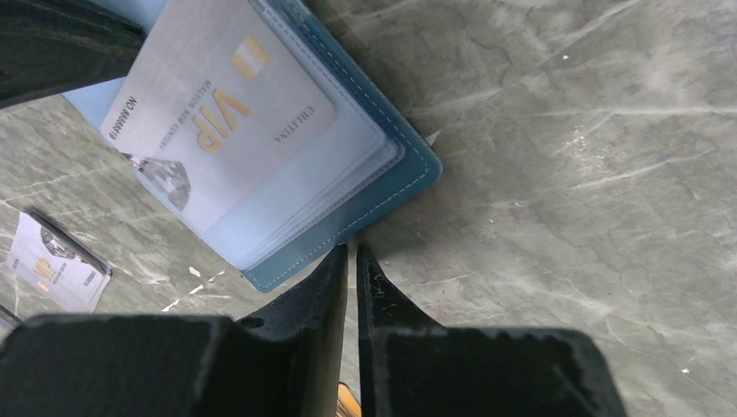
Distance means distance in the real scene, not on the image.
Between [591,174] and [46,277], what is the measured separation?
12.46 inches

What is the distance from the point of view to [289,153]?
0.396 ft

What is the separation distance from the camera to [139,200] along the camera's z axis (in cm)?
18.0

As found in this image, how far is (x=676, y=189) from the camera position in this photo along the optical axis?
10.2 cm

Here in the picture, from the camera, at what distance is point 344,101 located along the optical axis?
4.21 inches

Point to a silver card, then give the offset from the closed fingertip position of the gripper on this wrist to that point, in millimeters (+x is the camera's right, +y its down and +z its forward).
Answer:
(217, 109), offset (-42, -50, -30)

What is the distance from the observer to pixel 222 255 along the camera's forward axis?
0.158m

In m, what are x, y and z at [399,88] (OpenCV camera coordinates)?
(0.009, -0.036, 0.110)

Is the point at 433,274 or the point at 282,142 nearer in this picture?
the point at 282,142

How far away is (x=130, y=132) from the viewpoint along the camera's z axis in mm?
136

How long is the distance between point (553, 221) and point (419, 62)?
64mm

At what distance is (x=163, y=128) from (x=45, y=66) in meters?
0.034

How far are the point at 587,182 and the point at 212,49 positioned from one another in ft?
0.380

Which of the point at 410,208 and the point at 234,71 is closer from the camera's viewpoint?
the point at 234,71

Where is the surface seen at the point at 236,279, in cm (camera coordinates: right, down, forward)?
(-6.6, 3.5, 19.0)

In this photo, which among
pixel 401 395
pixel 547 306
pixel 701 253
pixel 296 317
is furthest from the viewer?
pixel 547 306

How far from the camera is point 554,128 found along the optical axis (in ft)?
0.337

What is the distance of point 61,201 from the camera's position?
20.2 cm
